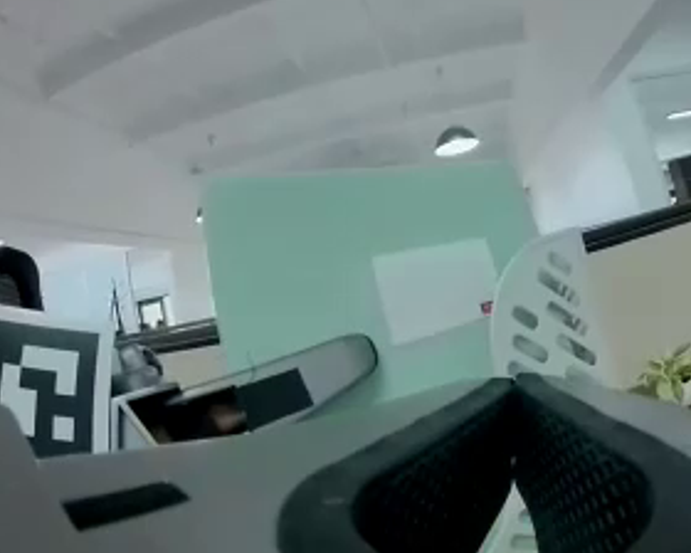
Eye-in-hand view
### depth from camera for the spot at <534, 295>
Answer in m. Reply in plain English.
The range from the camera to the spot at <534, 295> is 0.24 m.

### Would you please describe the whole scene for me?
The view is of a bright indoor room with a pale ceiling, seen past the dark, textured fingers of a gripper. A large mint-green panel with a white rectangle on it stands in the middle, and a black-and-white printed marker is on the left. There are also some green leaves at the right edge and a lit lamp hanging overhead.

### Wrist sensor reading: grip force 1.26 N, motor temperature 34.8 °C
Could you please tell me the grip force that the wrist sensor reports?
The reported grip force is 1.26 N.

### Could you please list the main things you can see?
Gripper fingers, green panel, white rectangle, hanging lamp, printed marker, slotted white piece, plant

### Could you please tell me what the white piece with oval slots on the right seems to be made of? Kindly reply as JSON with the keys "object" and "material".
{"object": "white slotted piece", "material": "plastic"}

